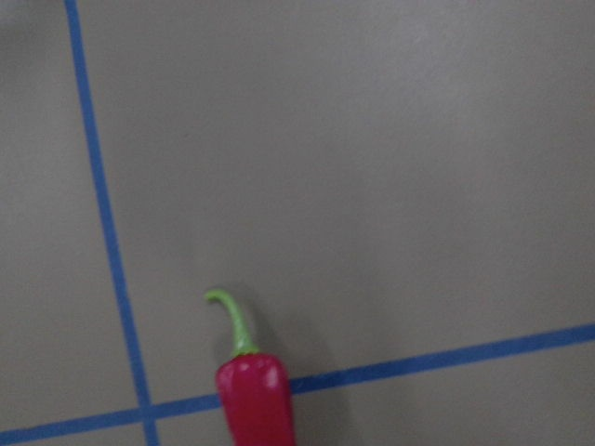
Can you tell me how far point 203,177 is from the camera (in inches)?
11.85

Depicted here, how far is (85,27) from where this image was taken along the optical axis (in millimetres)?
333

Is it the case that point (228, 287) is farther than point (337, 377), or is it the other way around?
point (228, 287)

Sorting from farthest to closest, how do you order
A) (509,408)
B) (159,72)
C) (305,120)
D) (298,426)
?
1. (159,72)
2. (305,120)
3. (298,426)
4. (509,408)

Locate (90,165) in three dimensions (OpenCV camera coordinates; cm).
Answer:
(-15.5, -4.2, 32.0)

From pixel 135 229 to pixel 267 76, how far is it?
0.471 feet

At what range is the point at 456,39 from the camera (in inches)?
10.80

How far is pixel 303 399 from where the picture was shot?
0.269 metres

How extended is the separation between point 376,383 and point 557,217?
14.5cm

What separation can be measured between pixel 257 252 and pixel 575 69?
0.744 feet

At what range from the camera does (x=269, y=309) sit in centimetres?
28.0

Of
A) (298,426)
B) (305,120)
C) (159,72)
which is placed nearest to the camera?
(298,426)

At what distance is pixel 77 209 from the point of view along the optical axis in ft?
1.044

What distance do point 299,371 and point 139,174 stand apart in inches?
7.02

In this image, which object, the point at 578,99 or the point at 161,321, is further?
the point at 161,321

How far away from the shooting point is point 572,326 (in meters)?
0.244

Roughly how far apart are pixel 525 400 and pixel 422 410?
0.058 metres

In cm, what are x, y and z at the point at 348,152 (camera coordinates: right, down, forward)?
(3.3, -4.5, 28.2)

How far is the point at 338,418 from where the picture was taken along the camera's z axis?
0.866 feet

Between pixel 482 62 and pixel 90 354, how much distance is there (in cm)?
32.8

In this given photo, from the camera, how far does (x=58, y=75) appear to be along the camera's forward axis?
33.1 centimetres

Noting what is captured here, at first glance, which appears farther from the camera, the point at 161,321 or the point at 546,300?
the point at 161,321

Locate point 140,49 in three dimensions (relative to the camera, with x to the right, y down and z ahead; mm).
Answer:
(-117, -129, 321)
